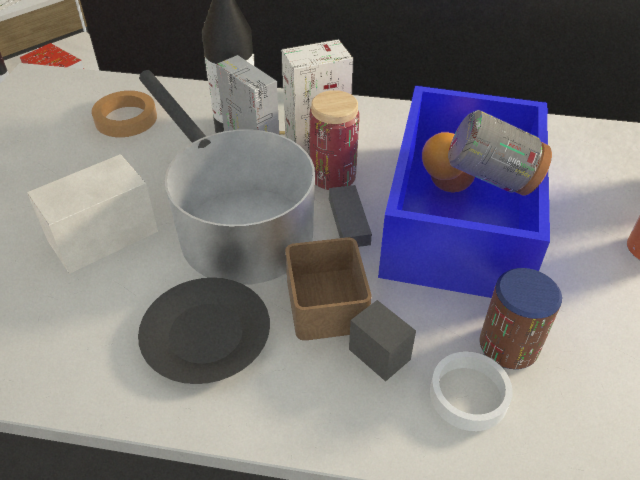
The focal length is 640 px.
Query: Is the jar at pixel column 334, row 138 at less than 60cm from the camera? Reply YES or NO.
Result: NO
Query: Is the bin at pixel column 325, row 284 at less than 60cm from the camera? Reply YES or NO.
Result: NO
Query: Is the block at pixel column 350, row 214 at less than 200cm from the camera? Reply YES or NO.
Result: YES
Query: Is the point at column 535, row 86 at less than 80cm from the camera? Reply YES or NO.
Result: NO
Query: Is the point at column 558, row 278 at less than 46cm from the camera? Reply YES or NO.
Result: NO
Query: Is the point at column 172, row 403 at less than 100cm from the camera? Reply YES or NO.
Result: YES
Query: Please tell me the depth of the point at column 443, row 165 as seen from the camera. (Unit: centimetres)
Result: 89.1cm
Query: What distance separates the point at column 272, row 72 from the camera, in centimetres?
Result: 154.2cm
